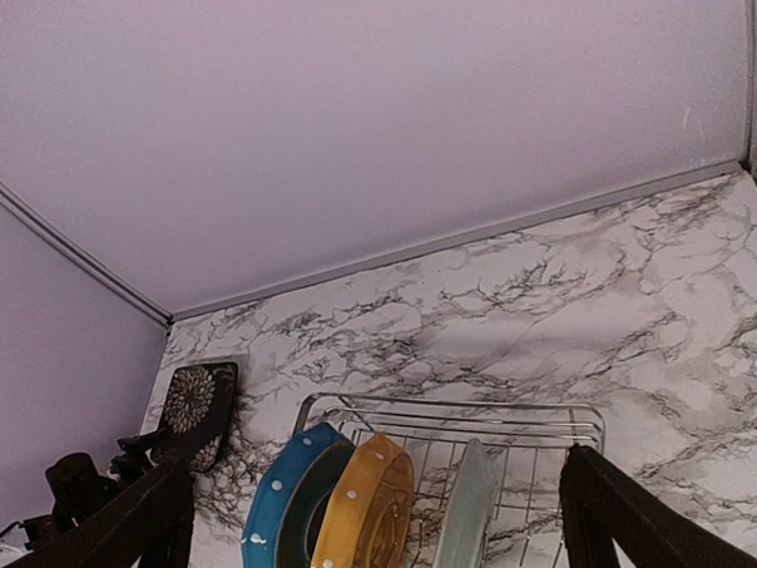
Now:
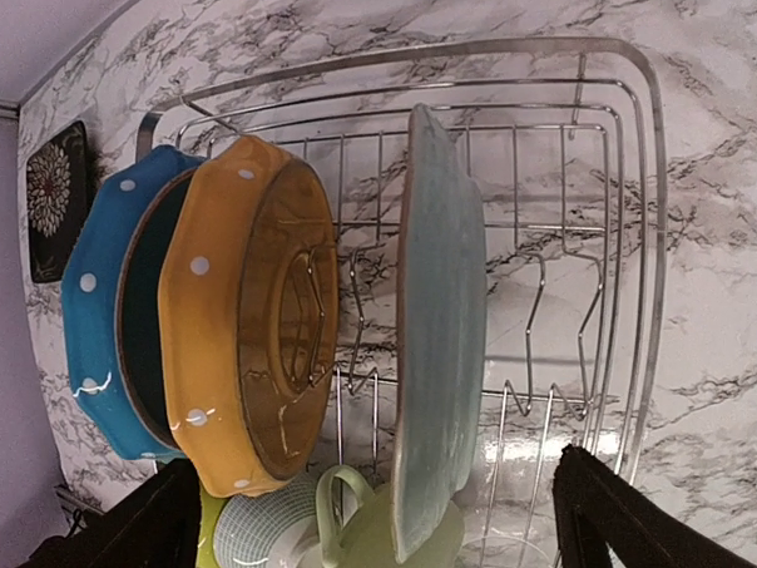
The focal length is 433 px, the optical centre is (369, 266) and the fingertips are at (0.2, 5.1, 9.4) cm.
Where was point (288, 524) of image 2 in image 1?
out of view
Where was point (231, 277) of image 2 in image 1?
[364, 503]
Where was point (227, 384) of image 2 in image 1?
[349, 552]
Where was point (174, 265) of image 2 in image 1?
[340, 490]
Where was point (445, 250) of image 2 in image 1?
[467, 524]
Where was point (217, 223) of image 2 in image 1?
[363, 477]
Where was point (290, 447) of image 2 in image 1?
out of view
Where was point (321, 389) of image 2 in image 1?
out of view
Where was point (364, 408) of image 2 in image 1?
out of view
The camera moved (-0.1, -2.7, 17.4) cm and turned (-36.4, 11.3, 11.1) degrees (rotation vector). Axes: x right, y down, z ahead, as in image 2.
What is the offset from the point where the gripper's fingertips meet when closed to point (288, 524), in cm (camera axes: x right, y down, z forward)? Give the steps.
Match in image 1: out of view, so can't triangulate
Depth by eye ≈ 26.4 cm
Right of the camera ≈ -5.7 cm
Down from the camera ≈ 18.2 cm
Offset = (right, down, depth) − fingertips = (-5.7, 18.2, 26.4) − (0.2, 5.1, 9.4) = (-5.9, 13.1, 17.0) cm
If I closed now, would that point be between the fingertips? no
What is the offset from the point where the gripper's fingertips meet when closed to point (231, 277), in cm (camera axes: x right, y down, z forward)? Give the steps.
Match in image 1: (364, 503)
Lens distortion: too large to triangulate
Depth by eye ≈ 14.7 cm
Right of the camera ≈ -4.9 cm
Down from the camera ≈ 0.4 cm
Offset = (right, down, depth) − fingertips = (-4.9, 0.4, 14.7) − (0.2, 5.1, 9.4) = (-5.1, -4.7, 5.3) cm
If I closed now, would that point be between the fingertips? no
